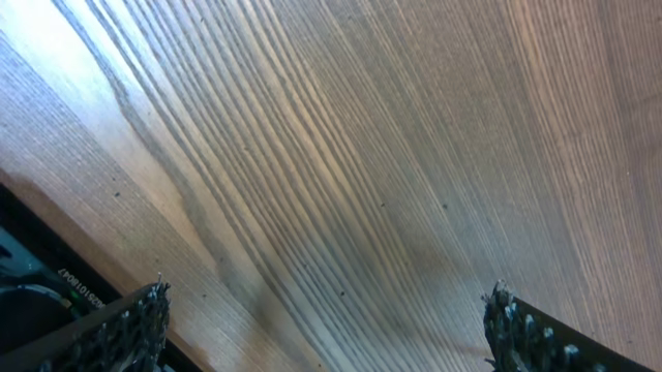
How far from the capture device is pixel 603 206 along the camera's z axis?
255 millimetres

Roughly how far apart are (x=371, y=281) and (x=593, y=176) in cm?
18.5

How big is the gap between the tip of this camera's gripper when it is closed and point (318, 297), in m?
0.202

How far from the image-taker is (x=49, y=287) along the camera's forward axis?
244mm

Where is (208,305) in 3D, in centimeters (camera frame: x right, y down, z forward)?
(-10.7, 10.3, 29.0)

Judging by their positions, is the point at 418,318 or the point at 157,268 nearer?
the point at 157,268

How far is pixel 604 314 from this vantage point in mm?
301

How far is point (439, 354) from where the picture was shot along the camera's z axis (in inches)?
12.54

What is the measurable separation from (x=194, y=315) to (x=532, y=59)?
0.326 meters

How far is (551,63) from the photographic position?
21.3cm

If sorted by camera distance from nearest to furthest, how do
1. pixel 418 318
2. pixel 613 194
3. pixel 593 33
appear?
pixel 593 33 → pixel 613 194 → pixel 418 318

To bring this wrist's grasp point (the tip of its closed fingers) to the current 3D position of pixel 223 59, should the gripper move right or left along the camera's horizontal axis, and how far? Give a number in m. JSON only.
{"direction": "left", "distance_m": 0.067}

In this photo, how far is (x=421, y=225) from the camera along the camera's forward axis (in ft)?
0.853

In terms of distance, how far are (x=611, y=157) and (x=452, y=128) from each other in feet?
0.397

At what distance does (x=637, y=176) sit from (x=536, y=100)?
0.105 meters

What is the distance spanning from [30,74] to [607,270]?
454 millimetres

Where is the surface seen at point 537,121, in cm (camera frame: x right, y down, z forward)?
(14.0, -4.5, 22.8)

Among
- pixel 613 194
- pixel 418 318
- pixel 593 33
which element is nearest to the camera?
pixel 593 33

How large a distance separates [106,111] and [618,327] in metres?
0.461

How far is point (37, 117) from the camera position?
0.731 ft

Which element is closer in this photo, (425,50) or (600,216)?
(425,50)

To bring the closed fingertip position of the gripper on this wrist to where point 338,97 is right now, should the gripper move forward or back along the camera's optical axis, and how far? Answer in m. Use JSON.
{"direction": "forward", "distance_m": 0.125}

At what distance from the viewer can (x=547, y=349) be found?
70 mm

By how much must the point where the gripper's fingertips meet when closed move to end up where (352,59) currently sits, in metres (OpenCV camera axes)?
(0.014, -0.114, 0.115)

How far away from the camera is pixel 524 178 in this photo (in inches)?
9.64

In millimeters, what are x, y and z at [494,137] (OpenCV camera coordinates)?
(113, -34, 232)

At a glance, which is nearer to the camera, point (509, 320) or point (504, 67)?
point (509, 320)
